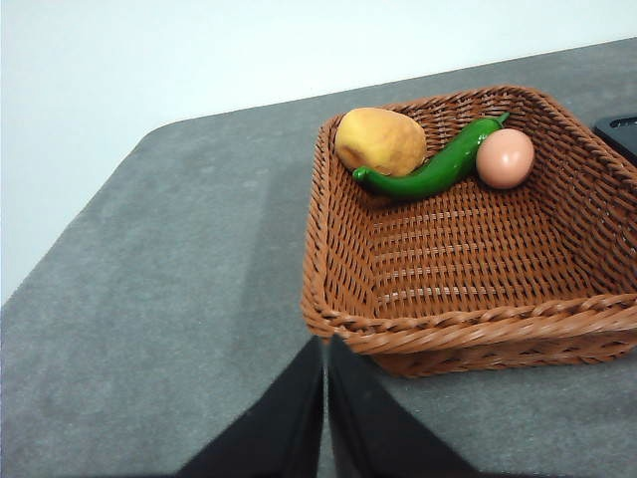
please estimate depth for the wicker basket at column 468, row 323 Answer: 192 millimeters
Is the camera closer to point column 136, row 163 than to the green chili pepper at column 438, row 165? Return a boolean. Answer: false
What's the spatial distance between the pale egg at column 505, row 158 and the green chili pepper at column 438, row 165? Answer: 51 millimeters
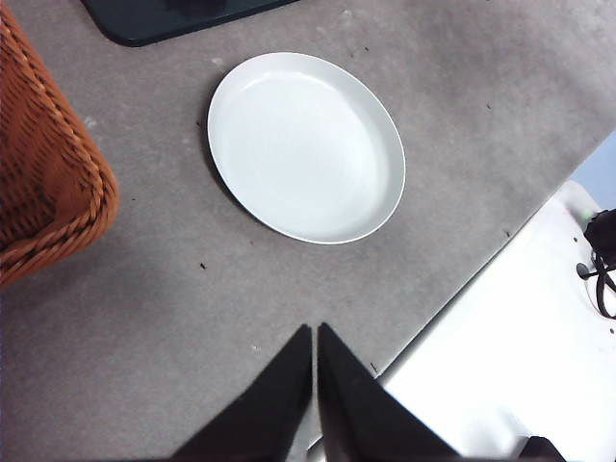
please estimate depth for the plate at column 305, row 143 Answer: 400 millimeters
Is the camera closer to point column 255, row 315 than to point column 343, row 373? Return a boolean. Answer: false
What's the spatial distance between point column 337, row 317 and the plate at column 305, row 143? Answer: 159 millimeters
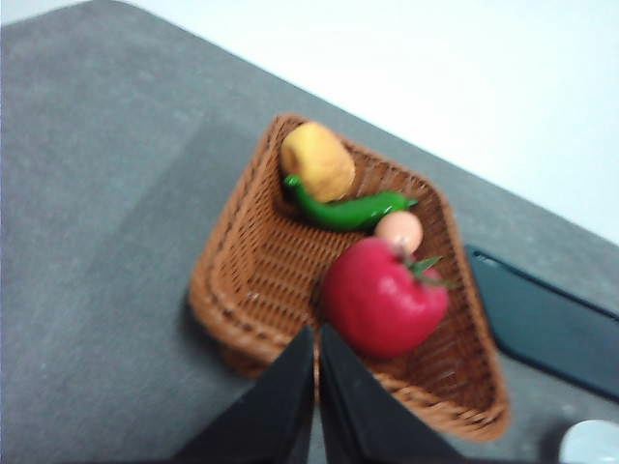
please estimate depth for point column 241, row 31 Answer: 669 millimeters
Is the camera closer to the basket at column 252, row 280 than to the tomato at column 382, row 299? Return a boolean. Answer: false
What's the spatial distance between point column 241, row 31 and the tomato at column 382, row 299? Answer: 553 millimeters
